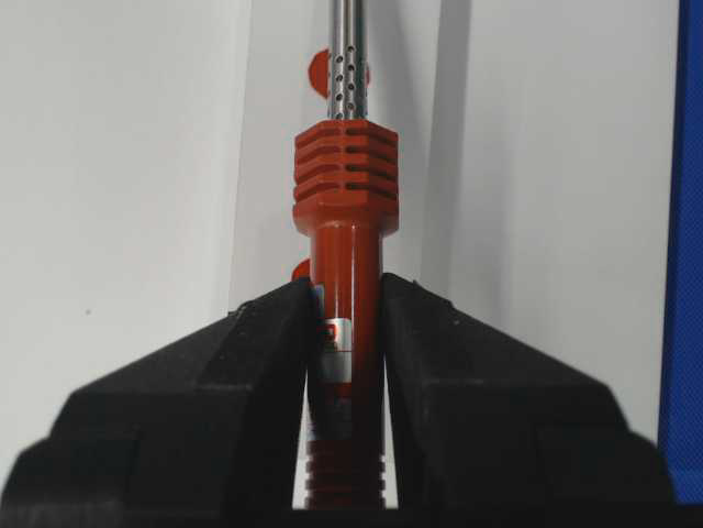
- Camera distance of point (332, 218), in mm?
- approximately 149 mm
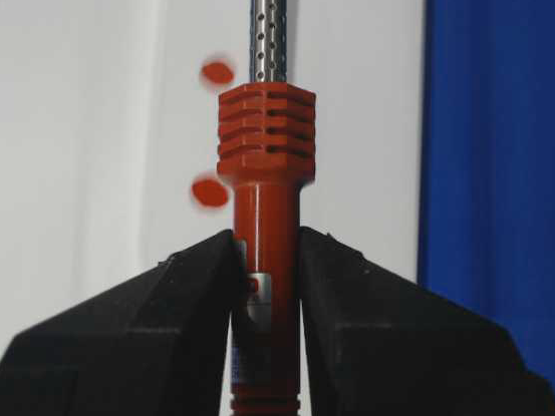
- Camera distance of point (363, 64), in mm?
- approximately 367 mm
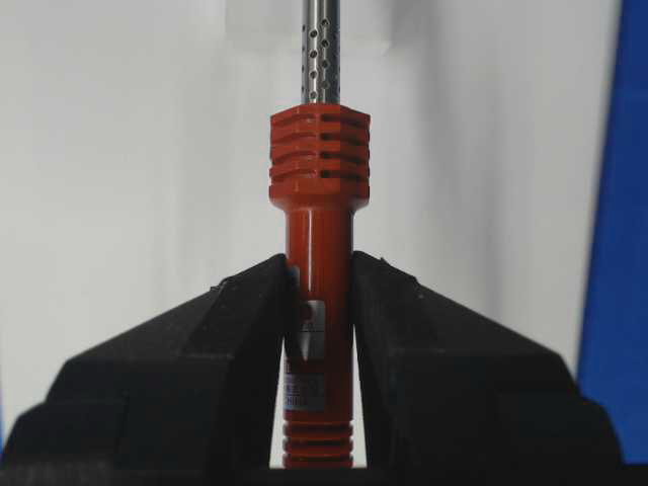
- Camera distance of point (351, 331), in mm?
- approximately 151 mm
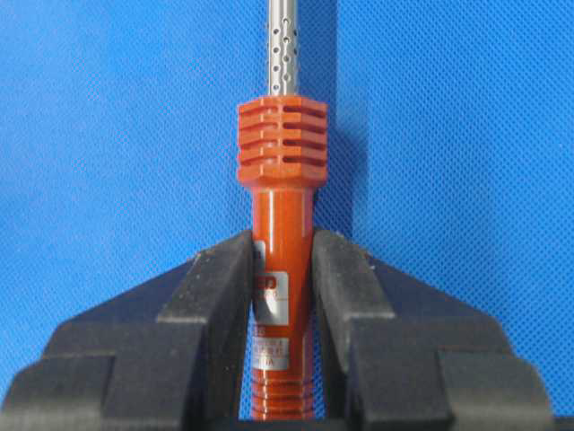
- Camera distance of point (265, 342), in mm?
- approximately 145 mm
